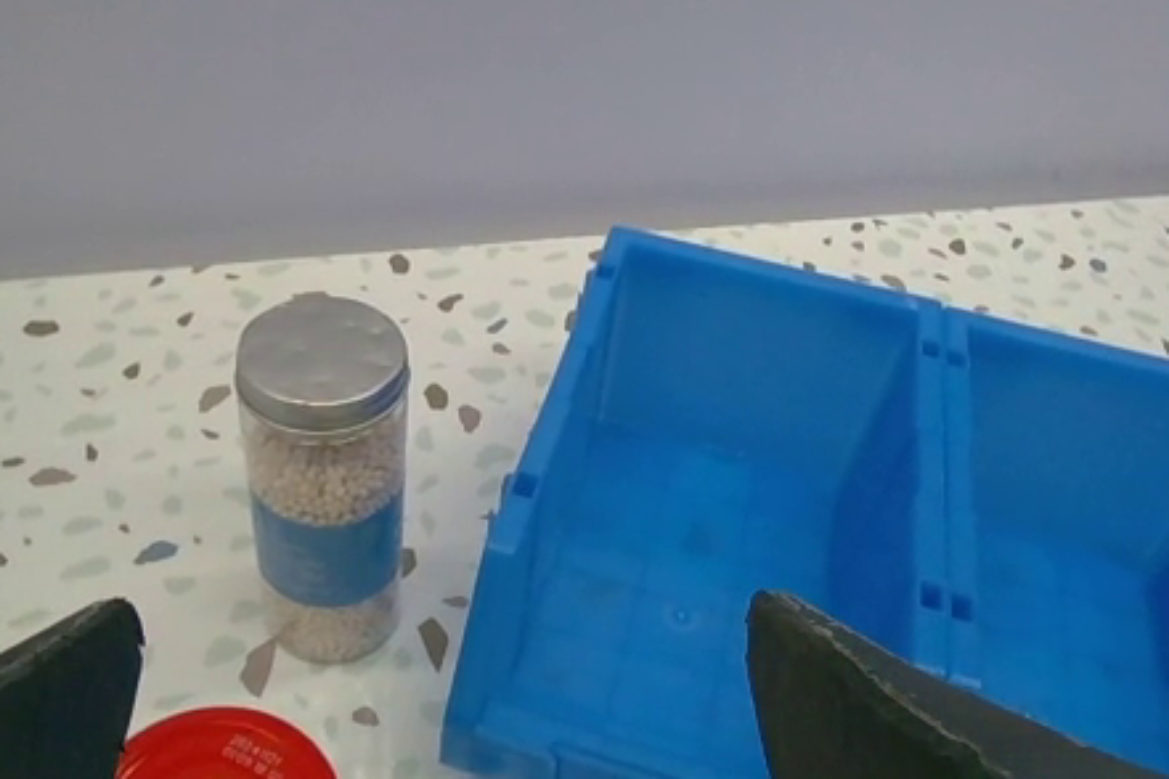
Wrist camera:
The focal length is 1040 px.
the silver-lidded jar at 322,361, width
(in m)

Approx. 0.05 meters.

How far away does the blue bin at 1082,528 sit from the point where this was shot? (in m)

Approx. 0.50 meters.

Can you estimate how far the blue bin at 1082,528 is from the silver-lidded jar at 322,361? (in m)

Approx. 0.38 meters.

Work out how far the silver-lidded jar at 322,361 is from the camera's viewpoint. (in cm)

Approx. 34 centimeters.

